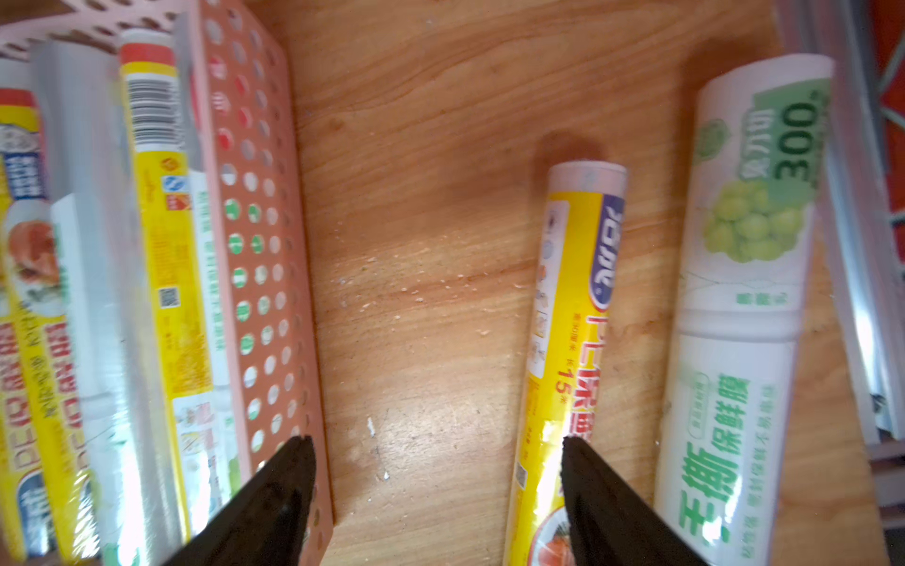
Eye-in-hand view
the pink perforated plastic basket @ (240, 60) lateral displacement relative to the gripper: 4.2 inches left.
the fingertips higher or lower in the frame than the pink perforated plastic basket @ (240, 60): Lower.
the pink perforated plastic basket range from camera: 6.4 inches.
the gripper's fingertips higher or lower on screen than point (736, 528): Higher.
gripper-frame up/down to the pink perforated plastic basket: 4.3 inches up.
